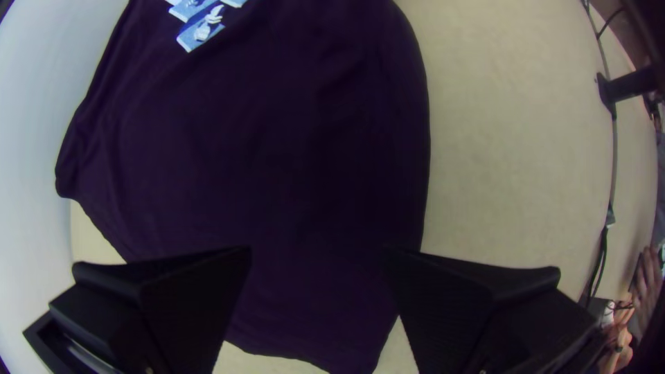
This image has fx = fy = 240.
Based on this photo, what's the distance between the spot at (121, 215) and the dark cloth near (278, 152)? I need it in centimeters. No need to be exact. 21
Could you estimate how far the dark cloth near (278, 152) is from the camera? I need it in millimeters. 170
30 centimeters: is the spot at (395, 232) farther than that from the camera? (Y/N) N
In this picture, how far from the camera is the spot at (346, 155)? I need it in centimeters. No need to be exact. 16
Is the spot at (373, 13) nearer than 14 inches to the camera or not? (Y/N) Y
